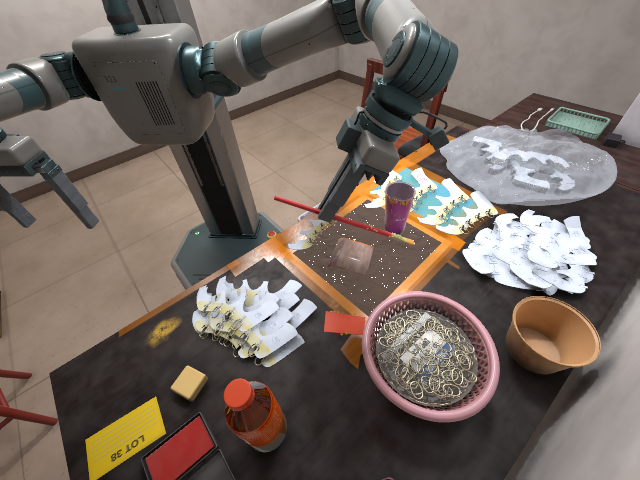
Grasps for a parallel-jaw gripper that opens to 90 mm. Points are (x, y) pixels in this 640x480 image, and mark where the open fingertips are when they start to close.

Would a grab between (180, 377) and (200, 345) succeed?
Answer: No

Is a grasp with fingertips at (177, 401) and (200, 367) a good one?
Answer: Yes

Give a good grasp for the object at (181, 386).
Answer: [[176, 377], [205, 391]]

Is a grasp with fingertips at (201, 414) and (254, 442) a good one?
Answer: No

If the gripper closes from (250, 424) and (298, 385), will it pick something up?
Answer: No

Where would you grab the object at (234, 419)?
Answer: [[220, 425], [269, 385]]

